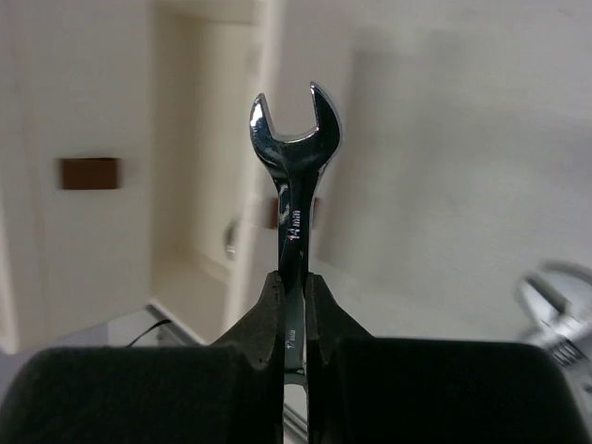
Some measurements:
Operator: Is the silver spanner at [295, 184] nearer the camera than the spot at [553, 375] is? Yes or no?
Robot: no
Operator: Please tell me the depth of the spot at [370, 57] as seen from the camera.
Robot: Approximately 31.5 cm.
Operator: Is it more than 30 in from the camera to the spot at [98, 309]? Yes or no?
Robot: no
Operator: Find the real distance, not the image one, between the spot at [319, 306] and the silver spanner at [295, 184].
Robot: Estimated: 4.3 cm.
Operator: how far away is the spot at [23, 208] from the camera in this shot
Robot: It's 22.7 cm away.
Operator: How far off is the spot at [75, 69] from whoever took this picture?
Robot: Roughly 22.4 cm from the viewpoint.
